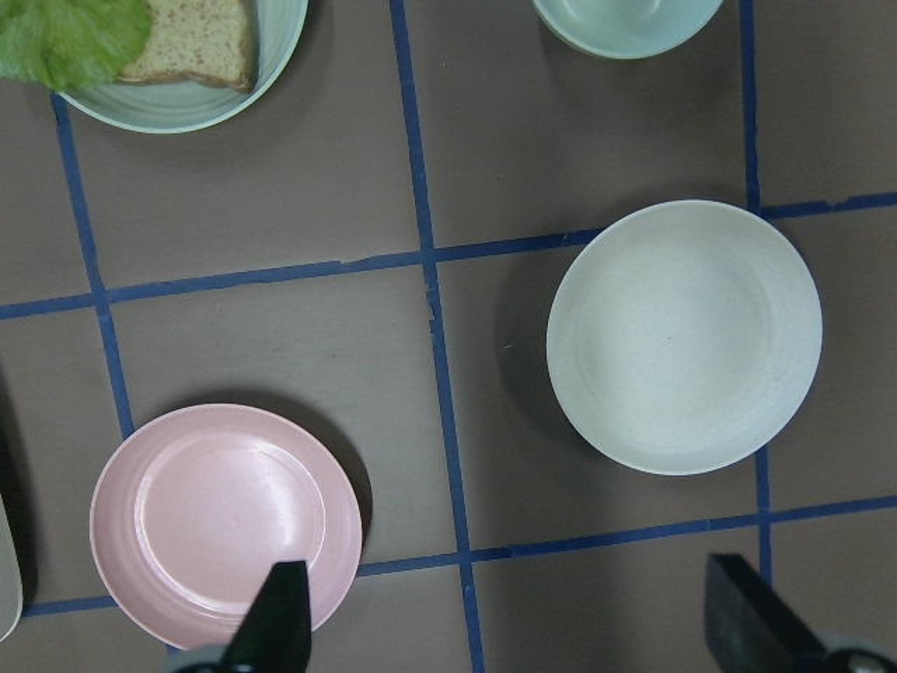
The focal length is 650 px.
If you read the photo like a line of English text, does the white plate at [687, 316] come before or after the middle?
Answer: after
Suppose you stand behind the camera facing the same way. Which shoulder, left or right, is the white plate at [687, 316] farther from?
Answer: left
